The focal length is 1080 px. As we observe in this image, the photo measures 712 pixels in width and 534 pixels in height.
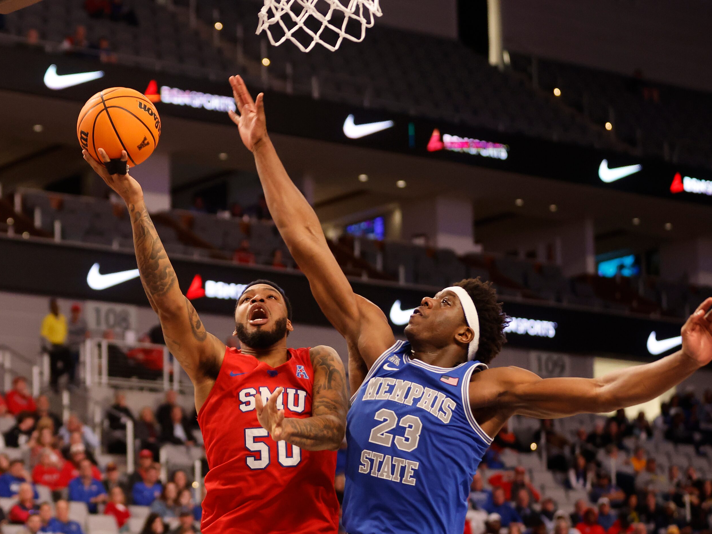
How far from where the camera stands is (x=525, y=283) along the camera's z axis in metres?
21.5

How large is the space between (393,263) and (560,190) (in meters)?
5.35

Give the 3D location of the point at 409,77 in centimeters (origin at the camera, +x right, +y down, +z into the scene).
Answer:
(110, -388, 2213)

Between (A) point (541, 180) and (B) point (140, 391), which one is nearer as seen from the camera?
(B) point (140, 391)

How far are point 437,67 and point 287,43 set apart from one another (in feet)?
13.1

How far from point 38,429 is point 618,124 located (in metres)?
16.3

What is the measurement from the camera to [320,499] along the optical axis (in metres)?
4.44

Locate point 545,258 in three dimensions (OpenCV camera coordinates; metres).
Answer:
(4.60, -0.20, 26.21)

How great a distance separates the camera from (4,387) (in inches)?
610

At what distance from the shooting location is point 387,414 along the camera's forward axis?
420cm

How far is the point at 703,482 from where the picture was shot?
1669 centimetres

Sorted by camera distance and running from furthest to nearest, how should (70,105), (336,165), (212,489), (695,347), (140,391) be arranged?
(336,165) > (70,105) > (140,391) > (212,489) > (695,347)

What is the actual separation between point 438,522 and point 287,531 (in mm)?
642

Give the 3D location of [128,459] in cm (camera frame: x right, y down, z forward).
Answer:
(-265, 224, 1264)

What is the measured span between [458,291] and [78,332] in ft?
39.9

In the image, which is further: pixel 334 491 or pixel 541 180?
pixel 541 180

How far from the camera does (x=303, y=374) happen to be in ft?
15.1

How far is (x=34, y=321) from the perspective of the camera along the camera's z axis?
17.3 metres

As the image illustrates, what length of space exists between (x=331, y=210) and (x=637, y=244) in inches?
332

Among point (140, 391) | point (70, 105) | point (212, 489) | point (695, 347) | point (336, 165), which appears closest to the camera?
point (695, 347)

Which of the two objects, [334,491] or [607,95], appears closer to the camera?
[334,491]

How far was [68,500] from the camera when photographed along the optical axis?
1130 centimetres

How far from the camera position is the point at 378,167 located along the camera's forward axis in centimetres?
2189
